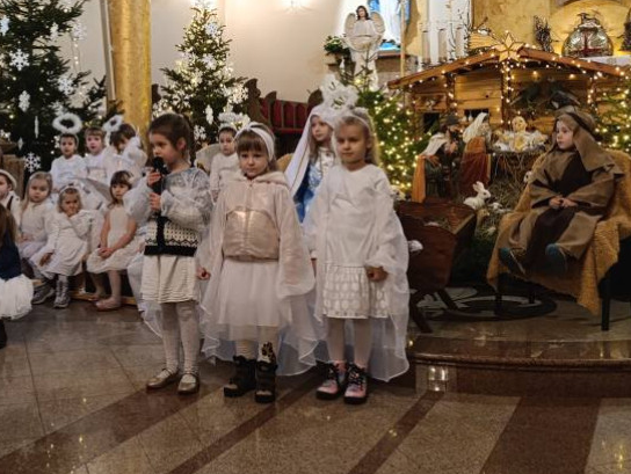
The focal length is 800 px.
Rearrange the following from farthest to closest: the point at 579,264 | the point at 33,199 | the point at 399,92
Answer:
the point at 399,92
the point at 33,199
the point at 579,264

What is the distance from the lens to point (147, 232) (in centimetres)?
463

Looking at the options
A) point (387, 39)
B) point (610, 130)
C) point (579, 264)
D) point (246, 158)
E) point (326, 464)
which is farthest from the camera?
point (387, 39)

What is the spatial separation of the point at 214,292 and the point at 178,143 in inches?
34.0

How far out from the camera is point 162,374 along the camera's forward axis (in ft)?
15.1

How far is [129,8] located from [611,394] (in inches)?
315

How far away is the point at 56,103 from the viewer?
967cm

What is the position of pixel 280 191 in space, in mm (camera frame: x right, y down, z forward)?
(-197, -251, 4421)

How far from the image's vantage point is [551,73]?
12374mm

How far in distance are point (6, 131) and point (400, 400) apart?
6792 millimetres

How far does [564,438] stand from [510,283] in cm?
263

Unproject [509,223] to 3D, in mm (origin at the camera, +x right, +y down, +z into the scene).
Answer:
(1367, -113, 5927)

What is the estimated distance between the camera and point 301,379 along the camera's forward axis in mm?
4961

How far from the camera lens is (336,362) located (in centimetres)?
469

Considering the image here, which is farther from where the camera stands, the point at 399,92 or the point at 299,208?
the point at 399,92

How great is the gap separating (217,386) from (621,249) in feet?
11.7

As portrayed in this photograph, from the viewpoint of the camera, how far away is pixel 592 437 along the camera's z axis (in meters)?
4.16

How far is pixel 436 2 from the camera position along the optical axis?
15.8 metres

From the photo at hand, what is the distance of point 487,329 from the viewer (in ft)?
18.8

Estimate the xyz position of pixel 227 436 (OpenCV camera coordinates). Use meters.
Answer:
(-0.43, 0.95, 3.93)

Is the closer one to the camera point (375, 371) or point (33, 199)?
point (375, 371)

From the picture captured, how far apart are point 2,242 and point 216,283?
193 cm

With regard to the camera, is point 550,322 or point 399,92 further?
point 399,92
